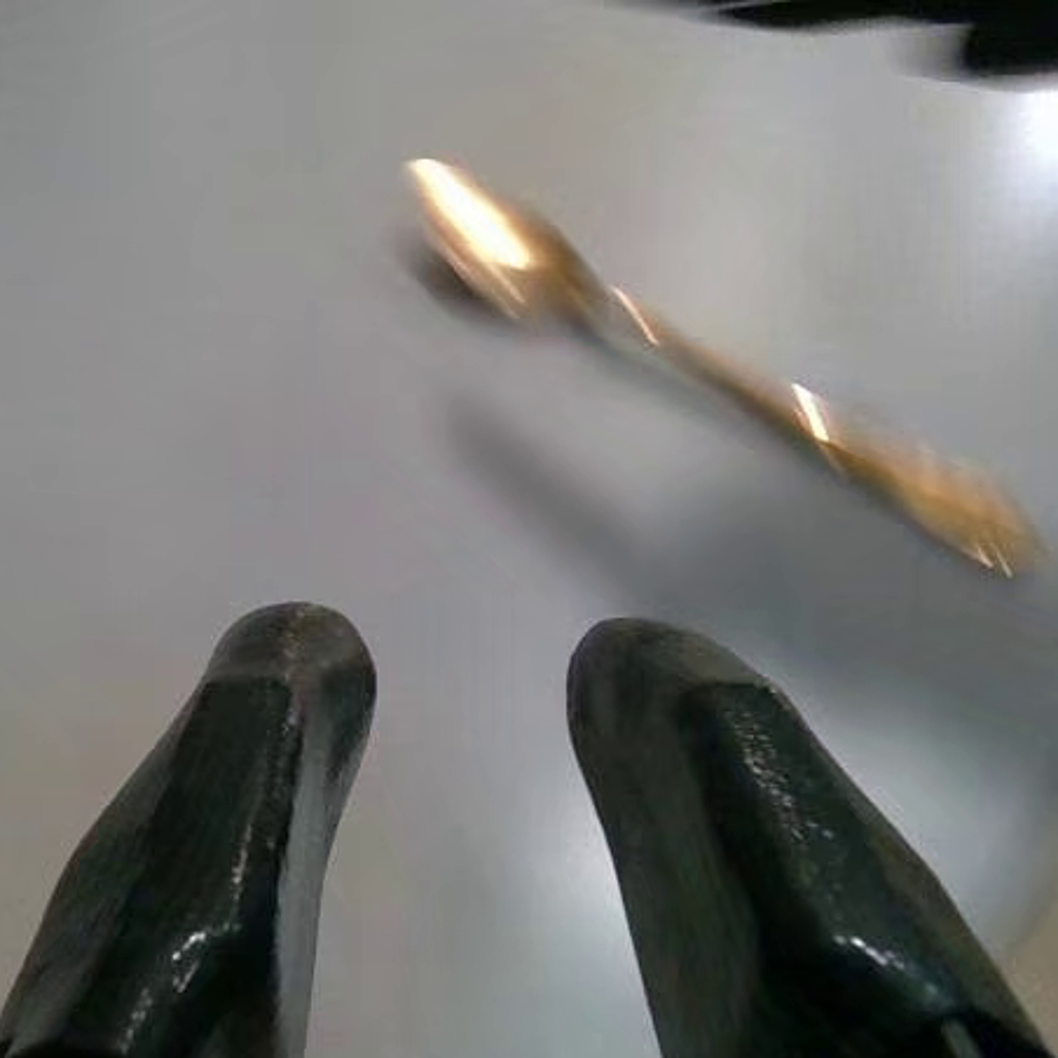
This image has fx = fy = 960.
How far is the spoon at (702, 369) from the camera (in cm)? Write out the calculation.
Physical span ≈ 19.1 cm
Opposite edges: (422, 205), (1036, 565)
Span in the image = √((1036 - 422)² + (565 - 205)²) = 712 px
Distance from the camera = focal length · physical span / span in the image = 960 · 19.1 / 712 = 25.8 cm
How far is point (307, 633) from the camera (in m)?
0.089
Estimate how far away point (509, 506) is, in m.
0.230
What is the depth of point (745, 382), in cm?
25.8
